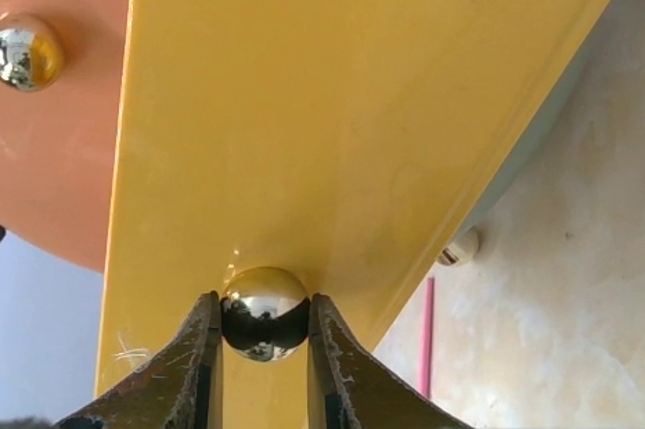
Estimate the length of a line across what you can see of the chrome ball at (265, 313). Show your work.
Real span ≈ 2.1 cm
Endpoints: (265, 267), (265, 361)
Apparent span = 361 − 267 = 94 px
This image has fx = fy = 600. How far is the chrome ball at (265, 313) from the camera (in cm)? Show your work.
Depth = focal length × real span / apparent span = 600 × 2.1 / 94 = 13.4 cm
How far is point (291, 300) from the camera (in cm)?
13.3
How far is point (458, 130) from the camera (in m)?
0.115
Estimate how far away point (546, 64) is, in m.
0.107
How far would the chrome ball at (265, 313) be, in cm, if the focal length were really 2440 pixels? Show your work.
Depth = focal length × real span / apparent span = 2440 × 2.1 / 94 = 54.5 cm
